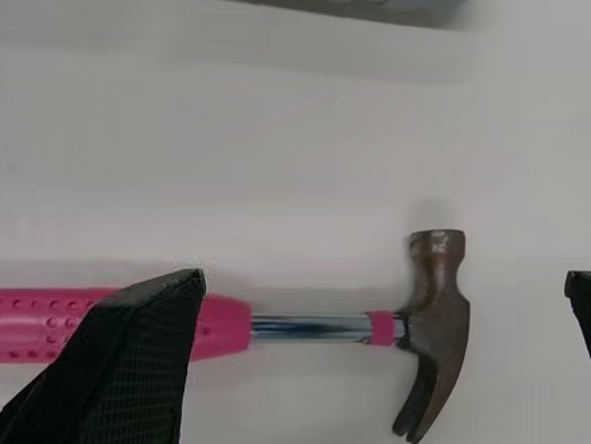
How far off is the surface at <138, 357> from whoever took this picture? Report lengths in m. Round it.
~0.07 m
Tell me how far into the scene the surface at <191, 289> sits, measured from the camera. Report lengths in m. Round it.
~0.10 m
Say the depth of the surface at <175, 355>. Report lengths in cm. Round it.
~9 cm
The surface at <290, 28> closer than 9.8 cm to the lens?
no
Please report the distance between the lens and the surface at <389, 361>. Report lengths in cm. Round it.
~18 cm
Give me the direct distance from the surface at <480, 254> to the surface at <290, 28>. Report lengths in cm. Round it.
~11 cm
